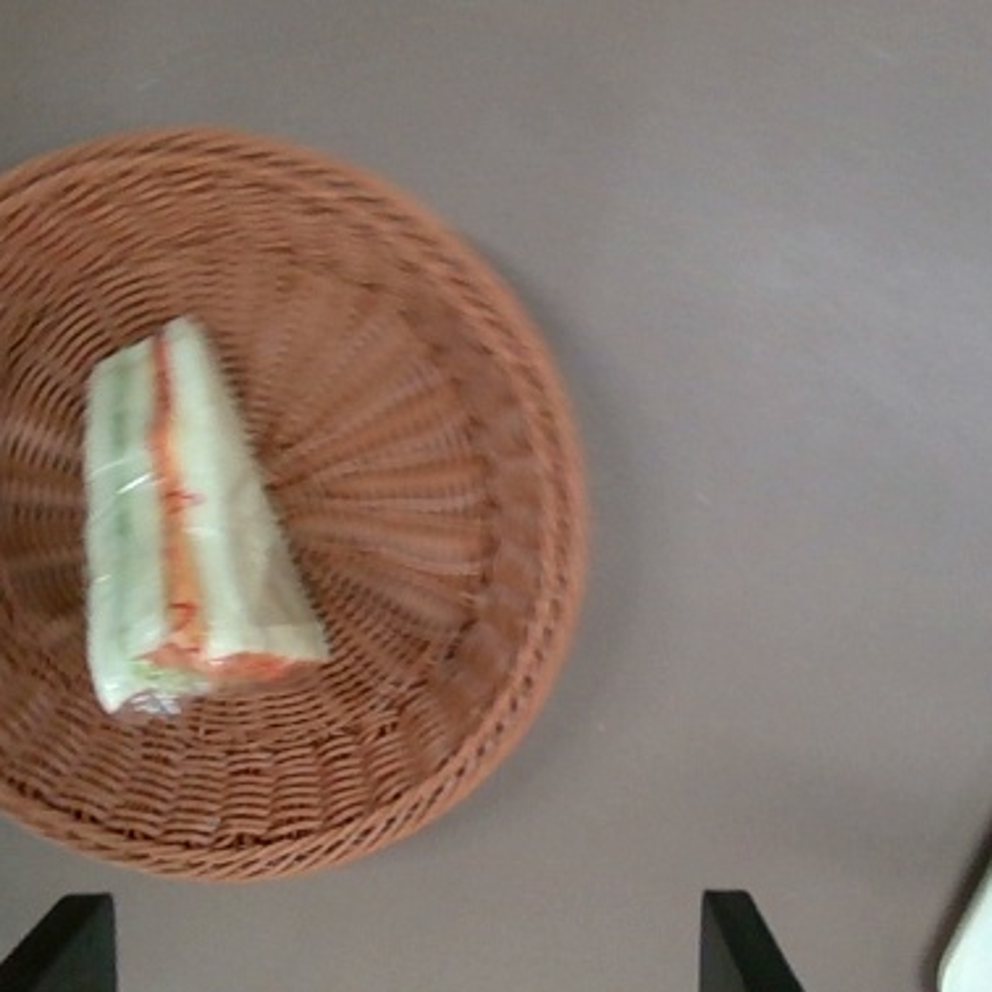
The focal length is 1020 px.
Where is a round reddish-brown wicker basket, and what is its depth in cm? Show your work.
Location: (394, 379)
Edges: (202, 129), (202, 877)
Span in the image = 877 − 129 = 748 px
True span ≈ 28.3 cm
Depth = focal length × true span ÷ span in the image = 1020 × 28.3 ÷ 748 = 38.6 cm
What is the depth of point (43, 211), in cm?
37.0
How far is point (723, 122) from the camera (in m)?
0.421
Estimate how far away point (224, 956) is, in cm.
46.6
